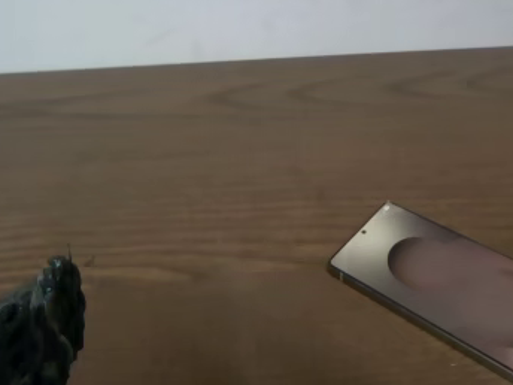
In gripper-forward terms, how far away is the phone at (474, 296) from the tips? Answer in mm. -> 146
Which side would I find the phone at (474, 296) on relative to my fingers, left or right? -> right
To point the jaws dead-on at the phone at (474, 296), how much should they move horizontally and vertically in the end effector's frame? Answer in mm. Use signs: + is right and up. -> [89, -144]
